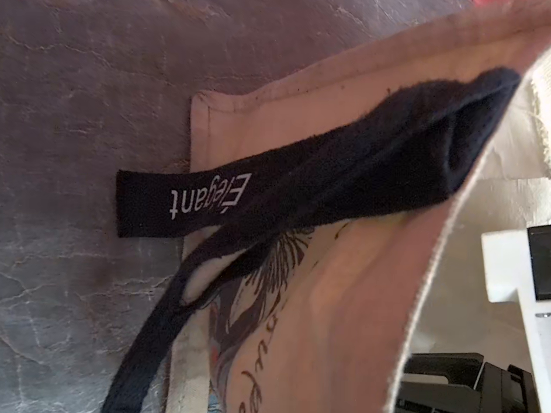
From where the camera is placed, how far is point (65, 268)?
0.248m

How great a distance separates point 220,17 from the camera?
0.324 metres

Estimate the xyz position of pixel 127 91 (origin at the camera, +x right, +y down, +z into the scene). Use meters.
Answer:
(-0.088, -0.066, 0.281)

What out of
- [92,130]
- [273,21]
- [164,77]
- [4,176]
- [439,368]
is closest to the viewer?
[439,368]

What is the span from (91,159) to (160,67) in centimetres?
7.5

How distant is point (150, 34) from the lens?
295 mm

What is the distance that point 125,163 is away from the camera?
0.896ft

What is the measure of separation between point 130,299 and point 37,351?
4.9 cm

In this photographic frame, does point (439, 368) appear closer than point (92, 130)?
Yes

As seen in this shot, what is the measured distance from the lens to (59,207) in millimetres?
252

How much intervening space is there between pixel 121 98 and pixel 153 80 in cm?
2.4

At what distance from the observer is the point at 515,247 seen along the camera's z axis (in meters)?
0.155

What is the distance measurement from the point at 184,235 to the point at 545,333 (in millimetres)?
215

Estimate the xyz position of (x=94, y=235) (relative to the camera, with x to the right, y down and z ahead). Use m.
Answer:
(-0.100, 0.017, 0.258)

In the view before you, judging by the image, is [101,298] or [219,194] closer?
[219,194]

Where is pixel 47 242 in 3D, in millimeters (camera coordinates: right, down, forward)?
(-118, 20, 246)

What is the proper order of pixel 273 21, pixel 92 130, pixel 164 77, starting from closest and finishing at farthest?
pixel 92 130, pixel 164 77, pixel 273 21

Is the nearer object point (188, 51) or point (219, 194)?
point (219, 194)

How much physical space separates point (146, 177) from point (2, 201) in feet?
0.224

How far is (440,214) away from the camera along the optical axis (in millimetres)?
86

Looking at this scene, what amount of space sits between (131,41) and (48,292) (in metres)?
0.151

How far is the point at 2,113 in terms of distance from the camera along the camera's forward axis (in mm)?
247

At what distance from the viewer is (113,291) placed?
0.258 meters
